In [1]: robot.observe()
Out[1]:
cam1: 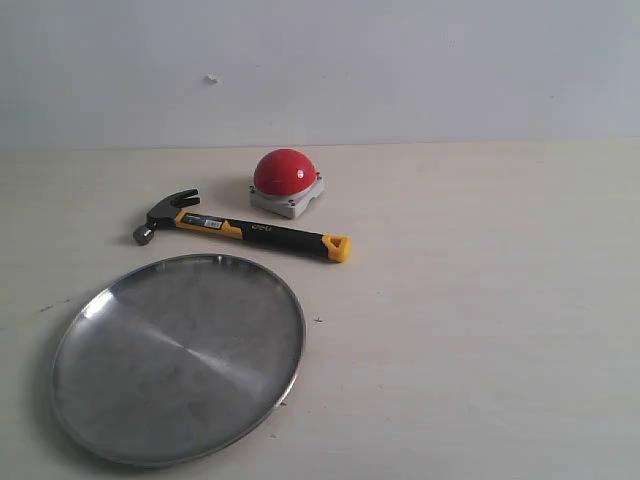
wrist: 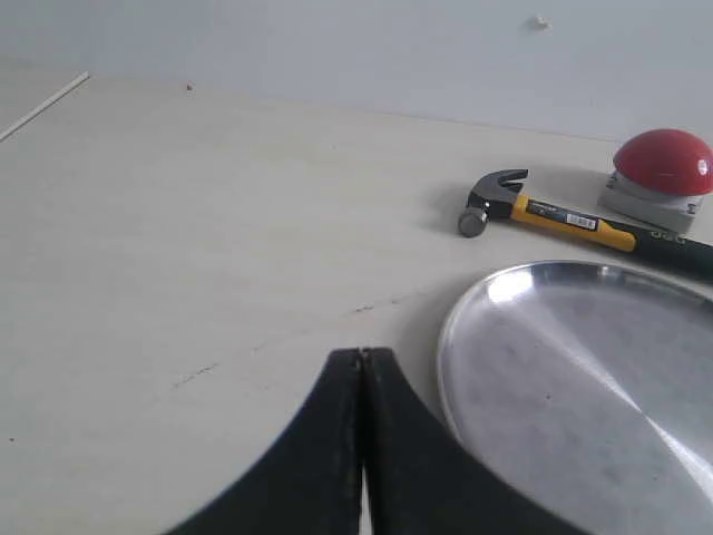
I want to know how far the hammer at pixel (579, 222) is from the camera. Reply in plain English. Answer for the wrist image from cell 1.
The camera depth at the hammer at pixel (579, 222) is 19.0 inches.
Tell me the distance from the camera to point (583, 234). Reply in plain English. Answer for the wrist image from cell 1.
Measured from the camera, point (583, 234) is 19.0 inches away.
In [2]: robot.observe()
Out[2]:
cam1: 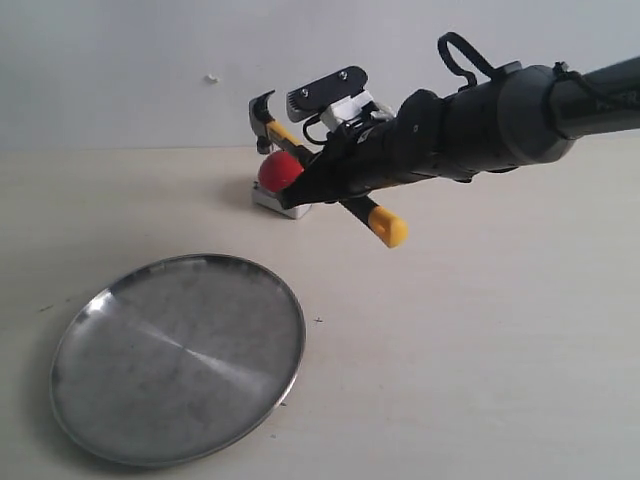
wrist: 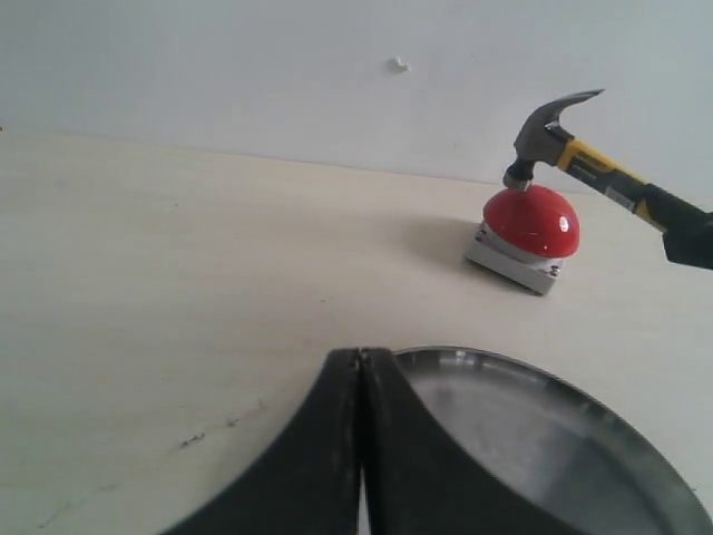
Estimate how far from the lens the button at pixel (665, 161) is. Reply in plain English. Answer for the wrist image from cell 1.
The estimated depth of the button at pixel (665, 161) from the camera is 19.7 inches.
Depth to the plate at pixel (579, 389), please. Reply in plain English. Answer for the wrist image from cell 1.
The camera depth at the plate at pixel (579, 389) is 13.7 inches.
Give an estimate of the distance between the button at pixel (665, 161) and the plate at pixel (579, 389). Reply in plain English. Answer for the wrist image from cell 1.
As the crow flies, the button at pixel (665, 161) to the plate at pixel (579, 389) is 10.4 inches.
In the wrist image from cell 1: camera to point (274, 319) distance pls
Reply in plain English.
Looking through the camera, point (274, 319) is about 14.6 inches away.
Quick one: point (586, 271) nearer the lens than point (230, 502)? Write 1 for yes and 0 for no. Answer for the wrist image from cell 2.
0
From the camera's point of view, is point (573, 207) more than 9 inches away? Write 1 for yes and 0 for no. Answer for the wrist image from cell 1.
1
